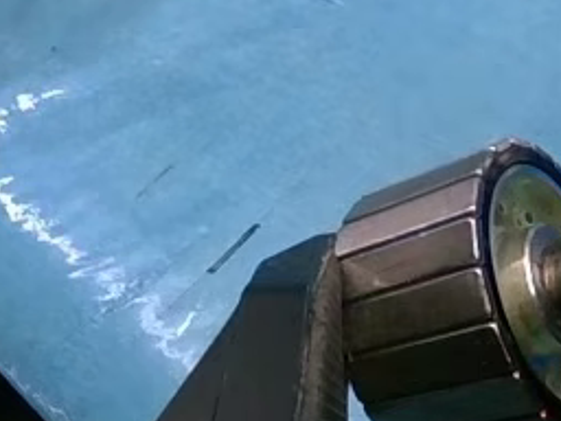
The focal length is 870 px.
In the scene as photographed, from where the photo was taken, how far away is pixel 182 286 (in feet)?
0.729

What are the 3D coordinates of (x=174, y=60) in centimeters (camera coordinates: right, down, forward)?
(-3.4, -4.9, 28.3)

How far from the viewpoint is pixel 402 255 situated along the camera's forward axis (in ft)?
0.312

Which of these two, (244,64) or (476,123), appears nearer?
(476,123)

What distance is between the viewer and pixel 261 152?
0.244m

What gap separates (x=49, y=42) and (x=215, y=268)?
131 mm

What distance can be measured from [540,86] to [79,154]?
136mm

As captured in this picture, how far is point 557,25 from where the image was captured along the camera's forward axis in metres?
0.243

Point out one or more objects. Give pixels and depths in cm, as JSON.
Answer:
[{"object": "metal roller", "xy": [443, 312], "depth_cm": 9.1}]

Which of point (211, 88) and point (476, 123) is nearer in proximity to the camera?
point (476, 123)

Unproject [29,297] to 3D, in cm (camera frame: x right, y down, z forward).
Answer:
(-6.5, 2.2, 23.7)

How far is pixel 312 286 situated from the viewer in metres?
0.084

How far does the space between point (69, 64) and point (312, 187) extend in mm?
113

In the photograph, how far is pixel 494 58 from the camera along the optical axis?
24.1 cm

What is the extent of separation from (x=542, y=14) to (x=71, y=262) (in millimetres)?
151

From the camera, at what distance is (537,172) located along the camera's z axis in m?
0.103

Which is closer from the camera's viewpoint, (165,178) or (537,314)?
(537,314)

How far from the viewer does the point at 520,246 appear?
9.5 cm
